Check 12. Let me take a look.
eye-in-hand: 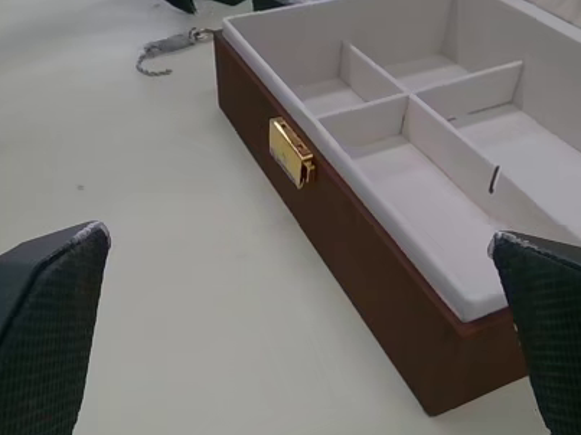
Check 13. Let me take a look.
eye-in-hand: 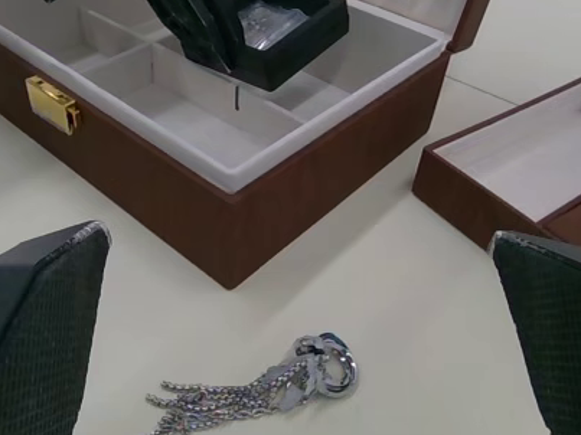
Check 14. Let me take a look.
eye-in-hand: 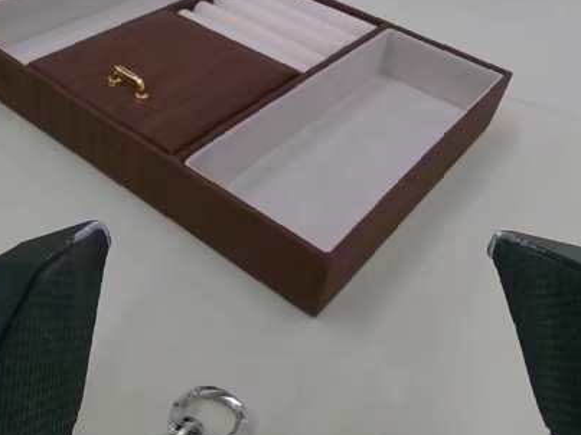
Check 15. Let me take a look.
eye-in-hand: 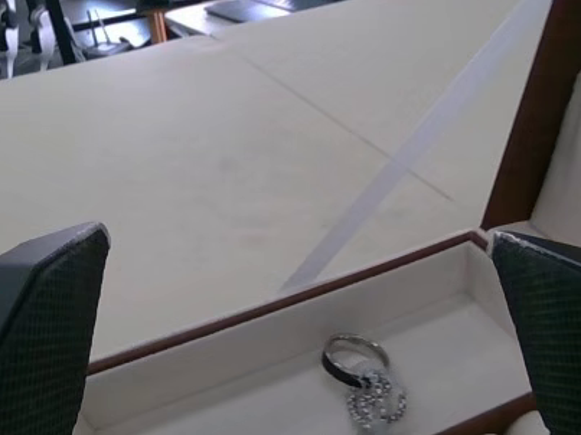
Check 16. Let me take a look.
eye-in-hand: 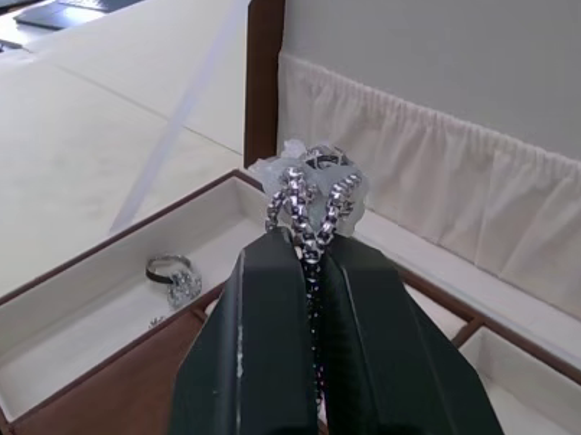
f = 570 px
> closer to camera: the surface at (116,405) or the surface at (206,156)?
The surface at (116,405).
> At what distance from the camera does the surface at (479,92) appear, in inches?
8.7 inches.
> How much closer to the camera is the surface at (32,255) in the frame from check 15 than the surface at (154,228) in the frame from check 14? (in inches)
4.9 inches.
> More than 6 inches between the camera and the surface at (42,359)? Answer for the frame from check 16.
Yep.
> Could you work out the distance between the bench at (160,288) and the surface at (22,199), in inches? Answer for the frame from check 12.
4.0 inches.
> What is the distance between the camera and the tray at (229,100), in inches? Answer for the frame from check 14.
8.4 inches.
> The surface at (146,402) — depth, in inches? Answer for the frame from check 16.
7.6 inches.
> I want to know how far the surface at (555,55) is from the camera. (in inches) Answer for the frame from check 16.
7.7 inches.
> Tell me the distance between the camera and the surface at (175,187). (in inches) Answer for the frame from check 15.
14.3 inches.
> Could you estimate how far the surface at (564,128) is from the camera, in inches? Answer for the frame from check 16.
7.9 inches.
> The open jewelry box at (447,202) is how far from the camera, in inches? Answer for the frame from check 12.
10.7 inches.
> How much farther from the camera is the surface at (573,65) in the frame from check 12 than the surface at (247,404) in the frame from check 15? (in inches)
4.0 inches.
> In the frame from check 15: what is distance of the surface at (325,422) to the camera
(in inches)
7.3 inches.
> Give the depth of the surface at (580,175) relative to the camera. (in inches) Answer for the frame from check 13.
12.3 inches.
